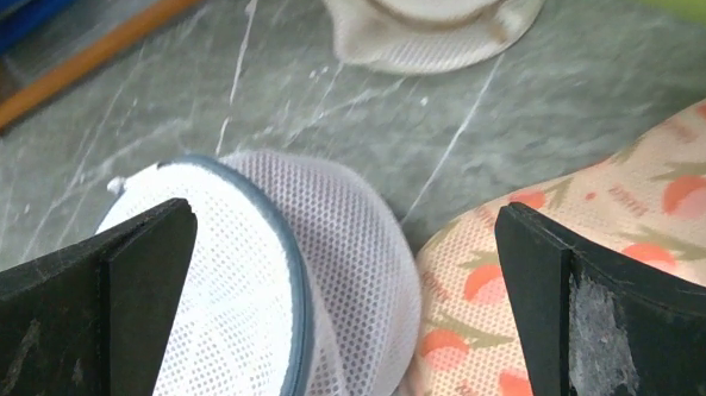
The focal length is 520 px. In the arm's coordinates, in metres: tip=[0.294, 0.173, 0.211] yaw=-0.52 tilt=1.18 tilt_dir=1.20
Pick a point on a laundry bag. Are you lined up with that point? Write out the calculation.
Laundry bag: at (293, 335)
Going straight down, the gripper lands at: (453, 256)
Error right in the image ≈ -0.052 m
Error up in the image ≈ -0.039 m
Image right, in the arm's axes = (cos(yaw), sin(yaw)) = (cos(-0.52), sin(-0.52)) = (0.868, -0.497)
Image up, in the arm's axes = (-sin(yaw), cos(yaw)) = (0.497, 0.868)
Move = error right * image right + error up * image up = -0.052 * (0.868, -0.497) + (-0.039) * (0.497, 0.868) = (-0.065, -0.008) m
New position = tip + move = (0.294, 0.173) + (-0.065, -0.008) = (0.229, 0.165) m
Distance to move = sqrt((-0.065)^2 + (-0.008)^2) = 0.065 m
Lined up (within 0.02 m)? 0.065 >= 0.02, so no
